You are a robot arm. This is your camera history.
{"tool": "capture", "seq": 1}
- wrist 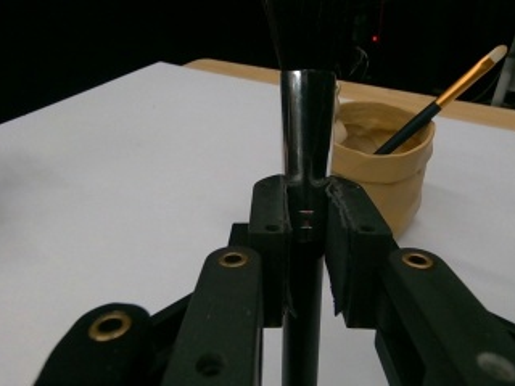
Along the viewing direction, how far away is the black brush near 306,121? Around 80 mm.
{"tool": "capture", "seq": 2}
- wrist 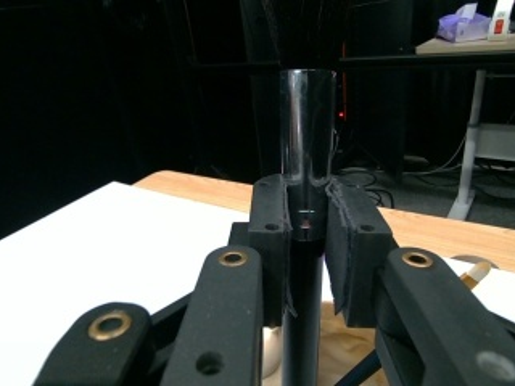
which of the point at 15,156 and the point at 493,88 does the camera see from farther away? It would be the point at 493,88.
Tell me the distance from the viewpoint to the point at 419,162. Its depth is about 1802 mm.
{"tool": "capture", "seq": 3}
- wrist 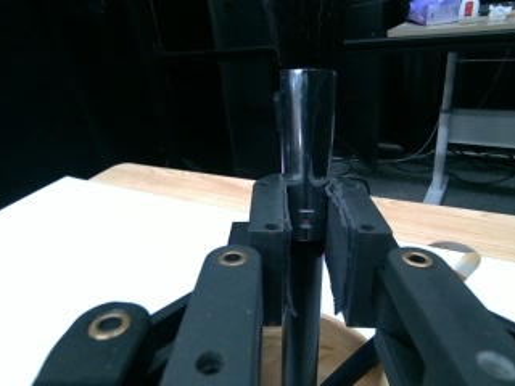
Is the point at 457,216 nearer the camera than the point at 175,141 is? yep
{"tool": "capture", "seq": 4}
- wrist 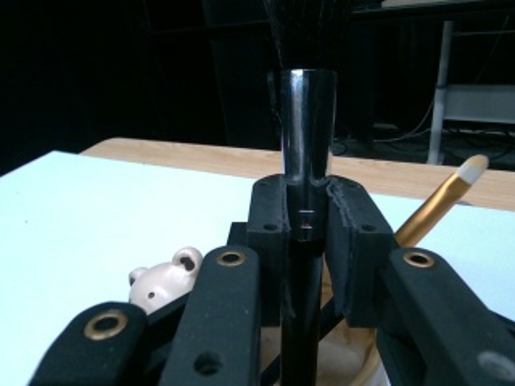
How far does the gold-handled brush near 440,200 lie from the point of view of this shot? I'd say 107 mm.
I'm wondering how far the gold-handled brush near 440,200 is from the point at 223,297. 81 mm
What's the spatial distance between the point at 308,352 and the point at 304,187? 46 mm or so.
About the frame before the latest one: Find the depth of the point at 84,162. About 1296 mm from the camera.
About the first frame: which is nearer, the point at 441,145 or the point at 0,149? It looks like the point at 441,145 is nearer.
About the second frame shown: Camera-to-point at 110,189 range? I'd estimate 583 mm.
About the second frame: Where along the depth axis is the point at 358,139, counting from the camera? About 1776 mm.
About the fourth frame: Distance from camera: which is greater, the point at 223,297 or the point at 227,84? The point at 227,84 is deeper.
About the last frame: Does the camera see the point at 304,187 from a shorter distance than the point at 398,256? nope
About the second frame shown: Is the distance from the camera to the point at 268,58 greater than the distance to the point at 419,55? yep
